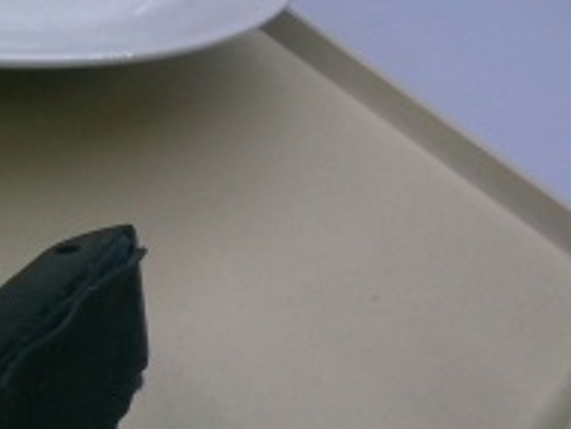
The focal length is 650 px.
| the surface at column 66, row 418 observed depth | 73 mm |
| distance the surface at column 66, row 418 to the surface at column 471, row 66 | 272 mm |
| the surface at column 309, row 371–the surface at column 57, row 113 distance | 117 mm |
